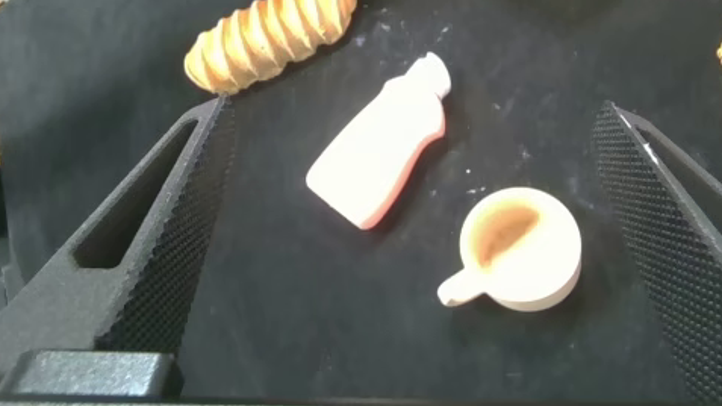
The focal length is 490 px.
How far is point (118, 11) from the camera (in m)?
0.525
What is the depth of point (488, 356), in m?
0.251
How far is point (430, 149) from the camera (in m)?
0.316
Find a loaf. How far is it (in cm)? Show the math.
Location: (271, 26)
Opposite edges: (253, 2), (286, 63)
Span in pixels = √((286 - 253)² + (63 - 2)²) = 69 px
Physical span ≈ 5.5 cm
Depth = focal length × physical span / span in pixels = 490 × 5.5 / 69 = 39.1 cm
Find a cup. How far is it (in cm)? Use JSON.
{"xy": [519, 250], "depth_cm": 26.7}
